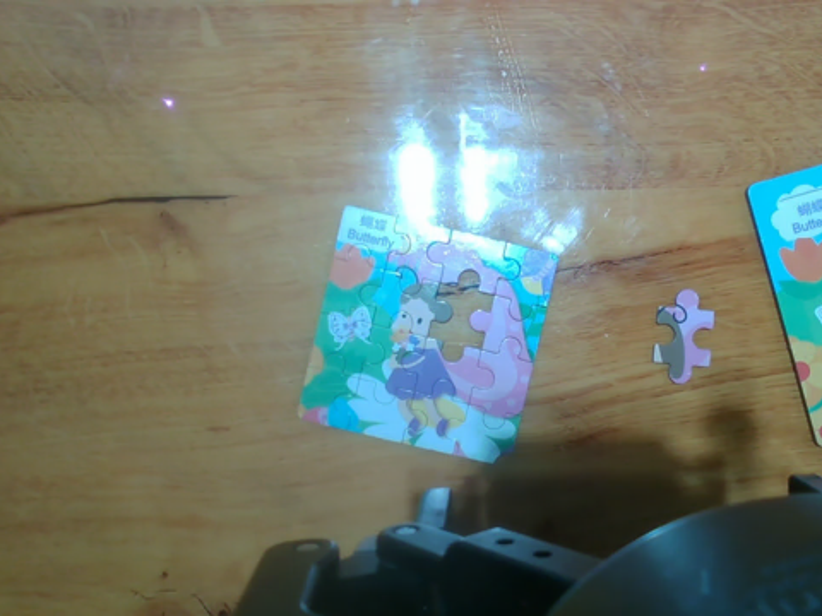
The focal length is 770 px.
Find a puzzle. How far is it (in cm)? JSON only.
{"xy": [389, 392], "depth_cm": 42.6}
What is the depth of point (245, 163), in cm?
42.6
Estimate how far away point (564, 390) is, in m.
0.43
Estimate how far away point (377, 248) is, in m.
0.42
